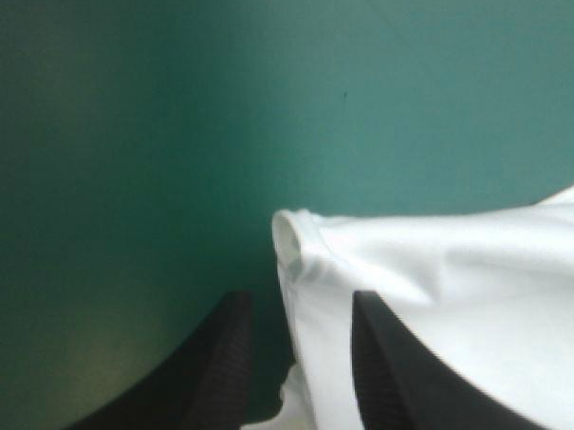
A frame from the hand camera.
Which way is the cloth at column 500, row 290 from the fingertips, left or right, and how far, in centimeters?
right 8.2cm

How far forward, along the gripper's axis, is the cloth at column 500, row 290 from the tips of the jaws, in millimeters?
approx. 69mm

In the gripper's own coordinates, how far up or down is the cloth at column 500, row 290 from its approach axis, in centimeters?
down 3.3cm

